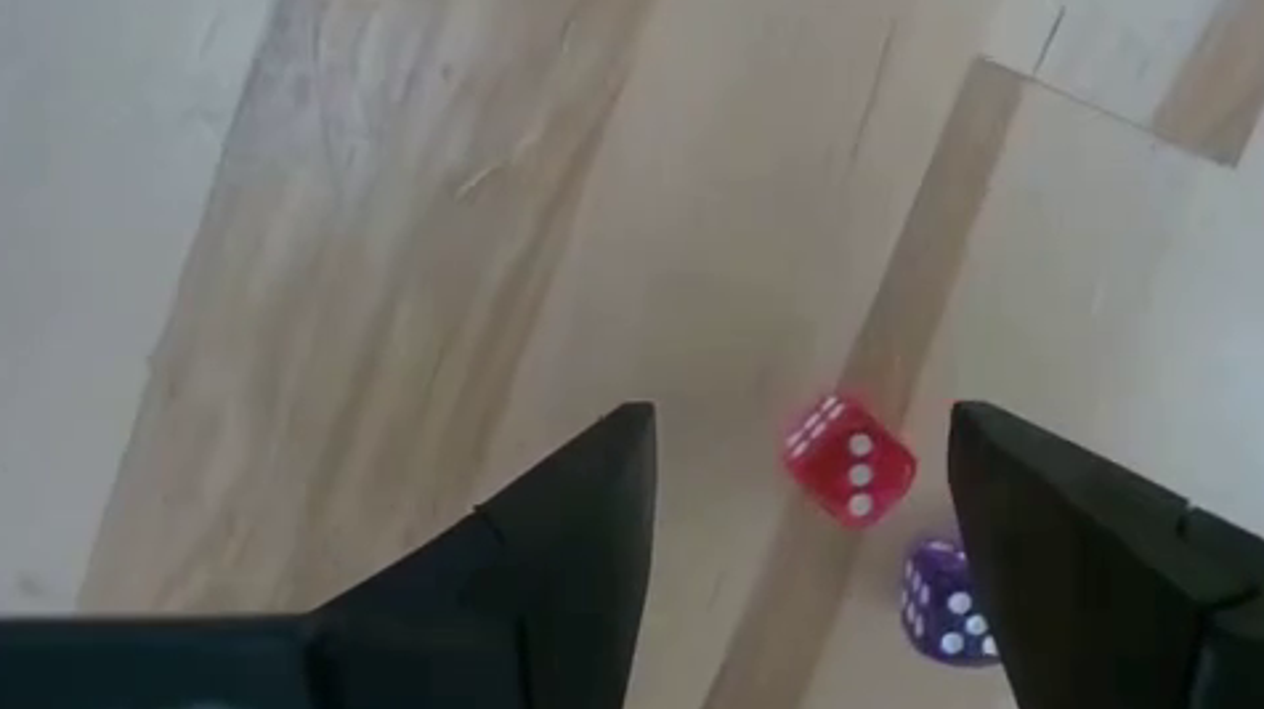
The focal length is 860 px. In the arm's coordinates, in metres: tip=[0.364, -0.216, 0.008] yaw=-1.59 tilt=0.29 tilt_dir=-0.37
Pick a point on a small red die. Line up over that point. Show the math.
Small red die: at (851, 463)
Spot straight below the gripper: (795, 413)
Error right in the picture ≈ 0.007 m
Error up in the picture ≈ -0.007 m
Picture right, in the arm's axes = (cos(yaw), sin(yaw)) = (cos(-1.59), sin(-1.59)) = (-0.019, -1.000)
Picture up, in the arm's axes = (-sin(yaw), cos(yaw)) = (1.000, -0.019)
Move = error right * picture right + error up * picture up = 0.007 * (-0.019, -1.000) + (-0.007) * (1.000, -0.019) = (-0.007, -0.007) m
Goal = tip + move = (0.364, -0.216) + (-0.007, -0.007) = (0.357, -0.223) m
Distance to move = sqrt((-0.007)^2 + (-0.007)^2) = 0.010 m
Lined up to begin with (within 0.02 m)? 0.010 < 0.02, so yes
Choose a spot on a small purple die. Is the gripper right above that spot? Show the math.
Small purple die: at (946, 622)
Spot straight below the gripper: (795, 413)
Error right in the picture ≈ 0.020 m
Error up in the picture ≈ -0.028 m
Picture right, in the arm's axes = (cos(yaw), sin(yaw)) = (cos(-1.59), sin(-1.59)) = (-0.019, -1.000)
Picture up, in the arm's axes = (-sin(yaw), cos(yaw)) = (1.000, -0.019)
Move = error right * picture right + error up * picture up = 0.020 * (-0.019, -1.000) + (-0.028) * (1.000, -0.019) = (-0.028, -0.019) m
Goal = tip + move = (0.364, -0.216) + (-0.028, -0.019) = (0.336, -0.235) m
Distance to move = sqrt((-0.028)^2 + (-0.019)^2) = 0.034 m
Lined up (within 0.02 m)? 0.034 >= 0.02, so no
